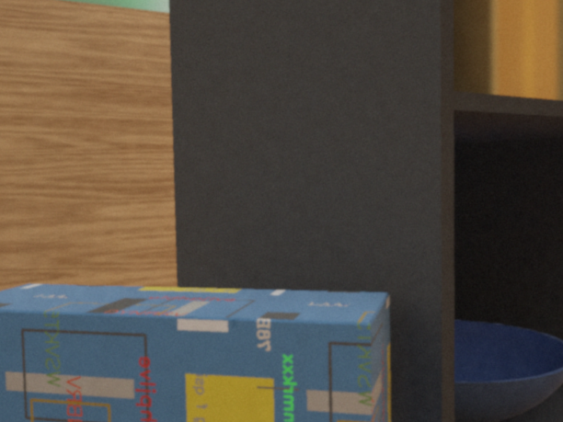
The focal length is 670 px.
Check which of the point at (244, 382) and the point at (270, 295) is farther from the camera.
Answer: point at (270, 295)
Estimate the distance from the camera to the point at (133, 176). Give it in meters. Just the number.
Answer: 0.961
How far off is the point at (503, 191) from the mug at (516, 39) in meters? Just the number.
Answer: 0.247
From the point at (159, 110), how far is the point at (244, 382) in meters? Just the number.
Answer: 0.776
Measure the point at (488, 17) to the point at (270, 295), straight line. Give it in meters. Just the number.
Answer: 0.182
